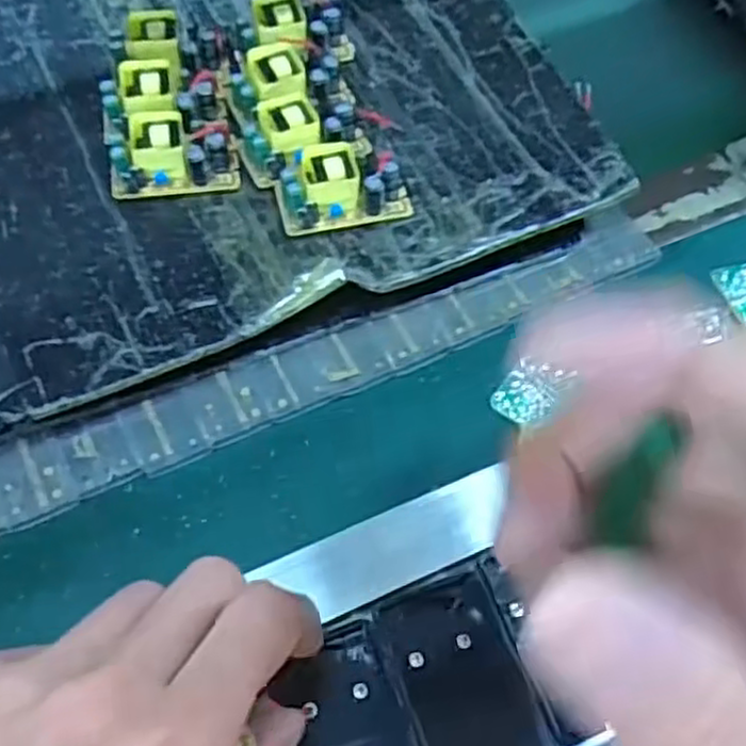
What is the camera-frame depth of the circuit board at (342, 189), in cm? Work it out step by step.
Edges: (275, 197), (400, 175)
Actual size across the view ~ 6.3 cm
Size in the image = sqrt((400 - 275)**2 + (197 - 175)**2) = 127 px
Focal length ~ 780 px
Depth = focal length * actual size / size in the image = 780 * 6.3 / 127 = 38.7 cm
